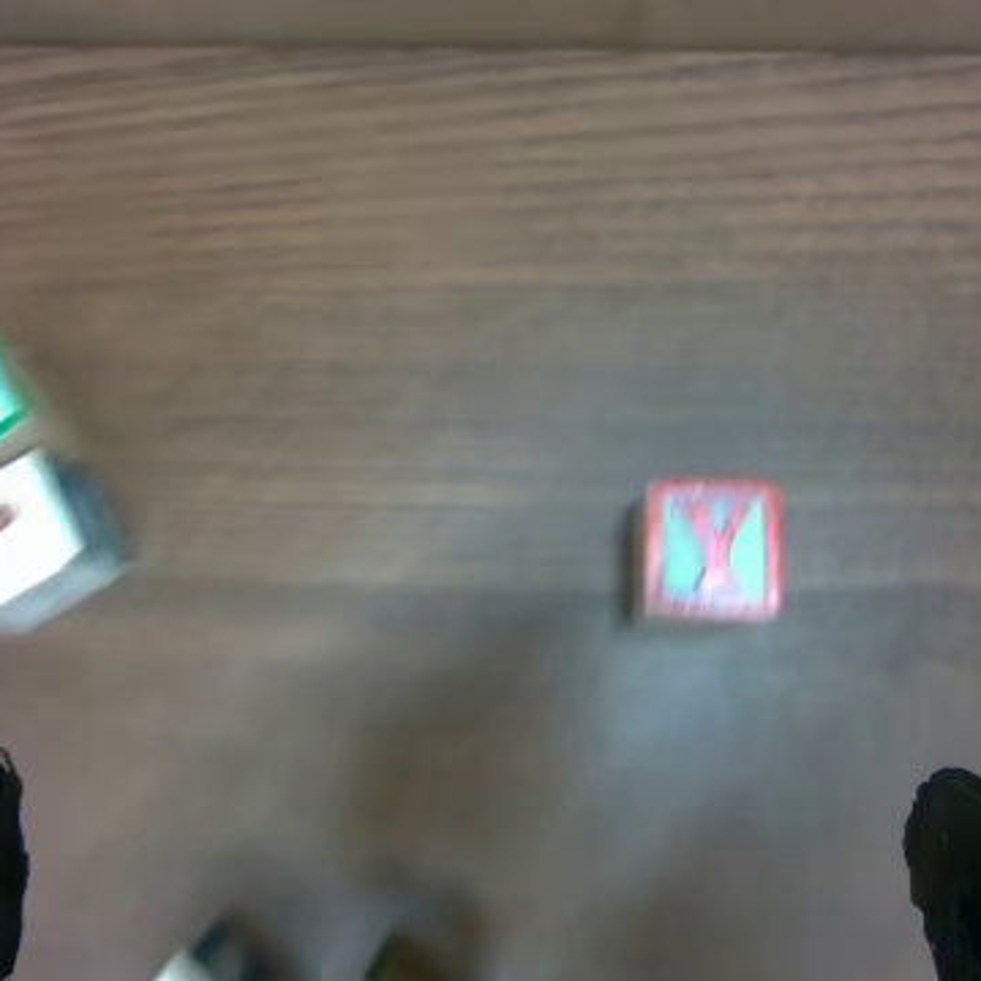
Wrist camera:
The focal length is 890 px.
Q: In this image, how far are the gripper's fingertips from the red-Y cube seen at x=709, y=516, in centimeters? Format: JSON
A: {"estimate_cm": 11.8}
